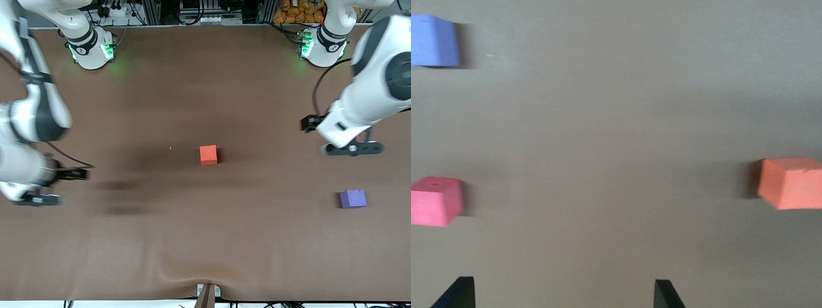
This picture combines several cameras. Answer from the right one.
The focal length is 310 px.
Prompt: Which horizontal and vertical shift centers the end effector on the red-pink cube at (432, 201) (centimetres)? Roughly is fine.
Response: That's 22 centimeters to the left and 1 centimeter up.

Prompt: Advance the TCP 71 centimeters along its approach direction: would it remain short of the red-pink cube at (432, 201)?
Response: No

